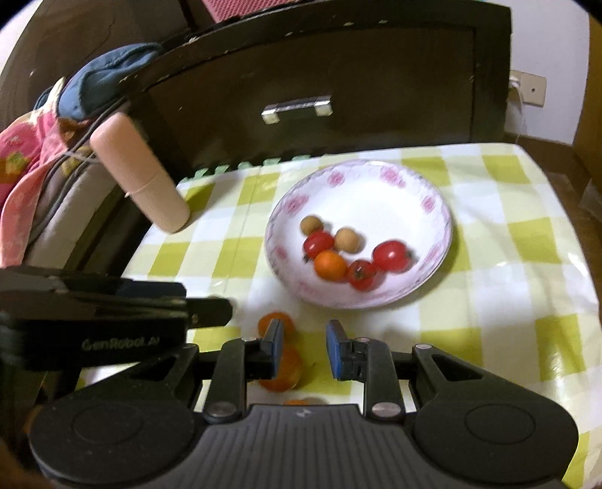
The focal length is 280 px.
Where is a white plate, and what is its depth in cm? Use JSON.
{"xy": [385, 201], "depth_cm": 29.6}
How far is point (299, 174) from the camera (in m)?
0.372
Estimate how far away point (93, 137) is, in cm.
23.8
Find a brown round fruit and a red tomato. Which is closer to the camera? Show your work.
Brown round fruit: at (310, 225), depth ≈ 28.2 cm
Red tomato: at (389, 257), depth ≈ 23.4 cm
Comparison: 23.4 < 28.2
Closer: red tomato
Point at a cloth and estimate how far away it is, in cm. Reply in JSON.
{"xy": [511, 302], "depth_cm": 19.9}
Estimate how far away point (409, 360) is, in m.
0.088
